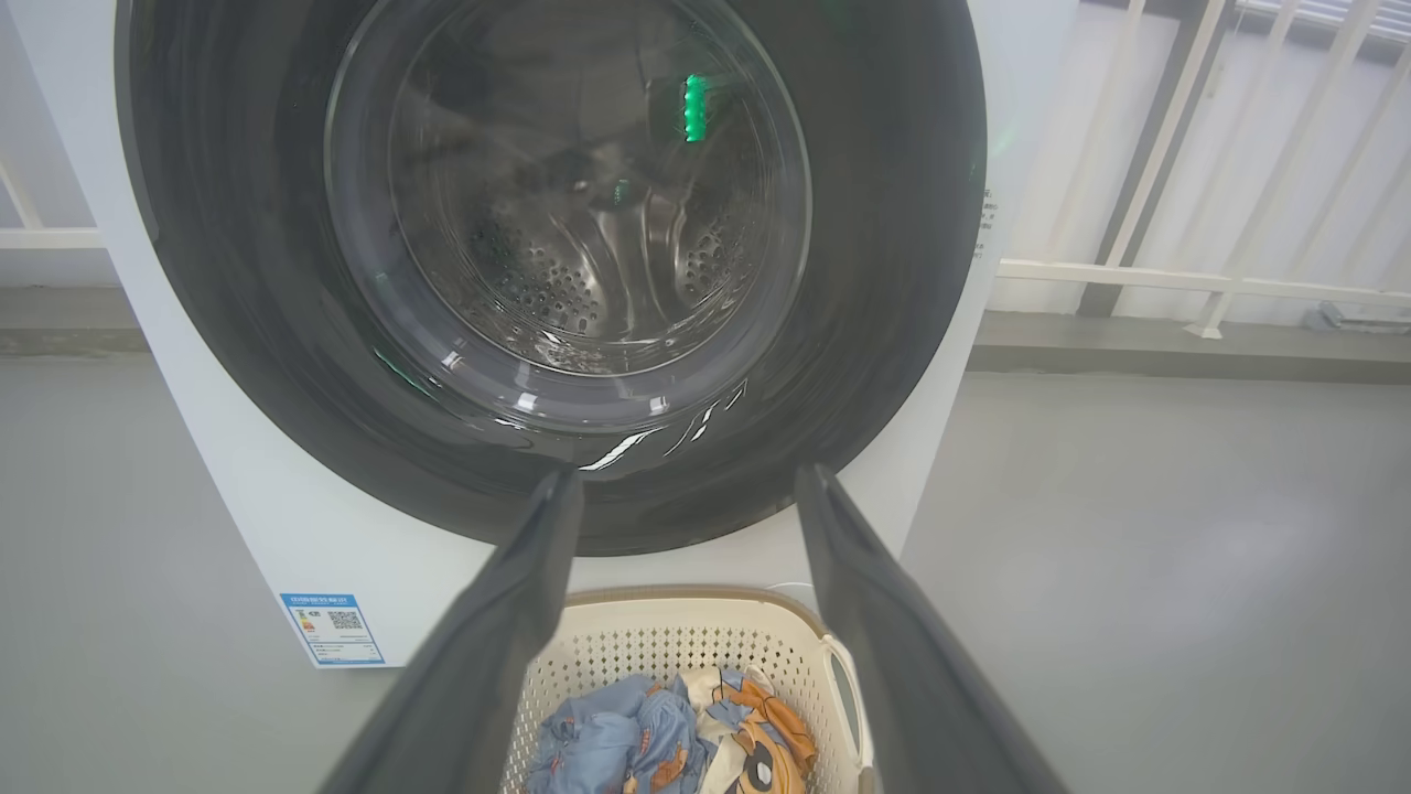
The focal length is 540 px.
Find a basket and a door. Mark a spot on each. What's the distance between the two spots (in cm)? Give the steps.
Basket: pixel (661, 611), depth: about 51.8 cm
Door: pixel (882, 277), depth: about 33.8 cm
Offset across the image: about 31.1 cm
Depth offset = 51.8 - 33.8 = 18.0 cm
Total distance = sqrt(offset across the image^2 + depth offset^2) = sqrt(31.1^2 + 18.0^2) = 35.9 cm
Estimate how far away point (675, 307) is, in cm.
41.9
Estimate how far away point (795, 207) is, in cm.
34.7
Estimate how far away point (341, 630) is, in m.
0.513
